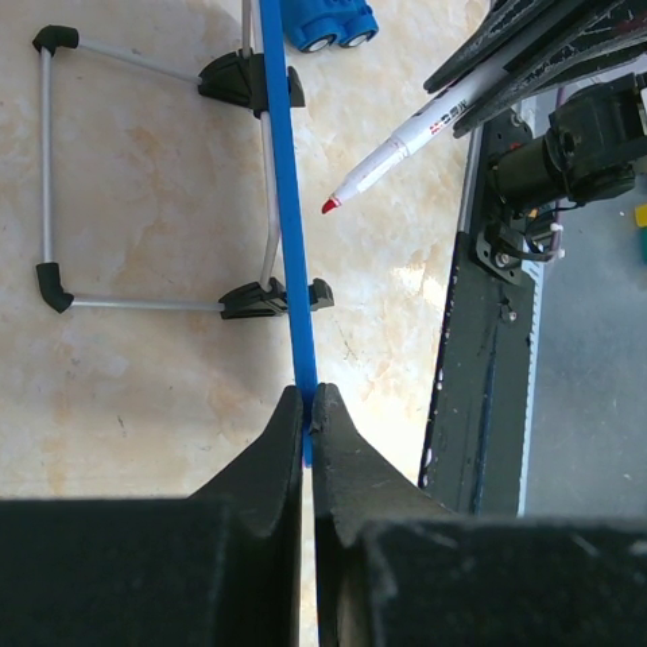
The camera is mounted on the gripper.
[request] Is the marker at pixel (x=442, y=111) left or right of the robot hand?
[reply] right
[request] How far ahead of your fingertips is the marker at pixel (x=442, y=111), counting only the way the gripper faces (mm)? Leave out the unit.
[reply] 92
